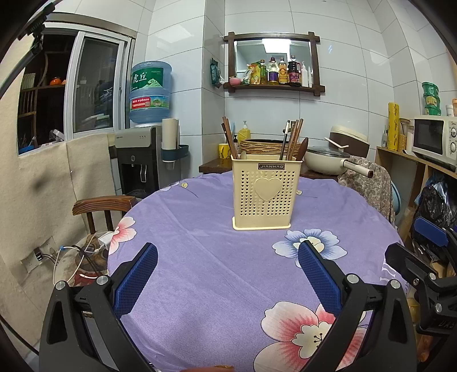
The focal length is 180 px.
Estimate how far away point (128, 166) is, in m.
0.95
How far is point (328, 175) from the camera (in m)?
0.84
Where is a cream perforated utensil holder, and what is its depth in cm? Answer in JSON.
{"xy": [265, 181], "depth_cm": 33.9}
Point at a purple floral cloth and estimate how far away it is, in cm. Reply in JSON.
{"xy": [227, 296], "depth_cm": 21.4}
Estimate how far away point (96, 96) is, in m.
0.77
